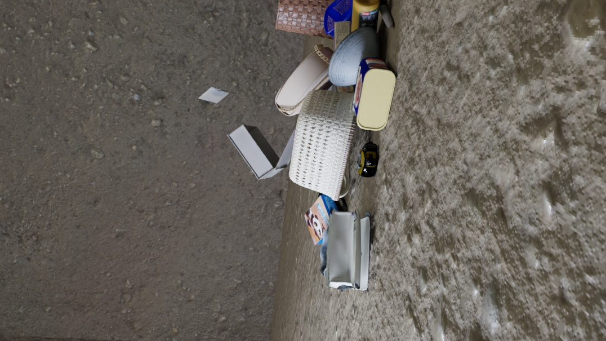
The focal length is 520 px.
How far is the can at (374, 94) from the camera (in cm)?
96.5
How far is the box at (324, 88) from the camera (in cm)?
148.4
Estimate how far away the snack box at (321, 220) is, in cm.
131.5
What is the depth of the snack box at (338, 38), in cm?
122.4
